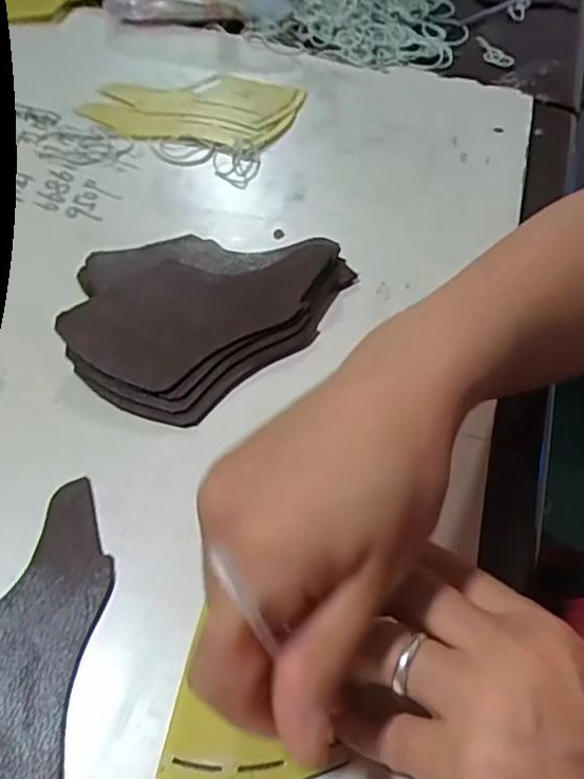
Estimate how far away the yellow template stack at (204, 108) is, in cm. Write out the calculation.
Endpoints: (81, 104), (291, 127)
Actual span ≈ 16.0 cm
Span in pixels = √((291 - 81)² + (127 - 104)²) = 211 px
Focal length ≈ 590 px
Depth = focal length × actual span / span in pixels = 590 × 16.0 / 211 = 44.7 cm
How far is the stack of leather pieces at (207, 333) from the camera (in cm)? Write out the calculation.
Endpoints: (55, 329), (317, 333)
Actual span ≈ 15.0 cm
Span in pixels = √((317 - 55)² + (333 - 329)²) = 262 px
Depth = focal length × actual span / span in pixels = 590 × 15.0 / 262 = 33.8 cm
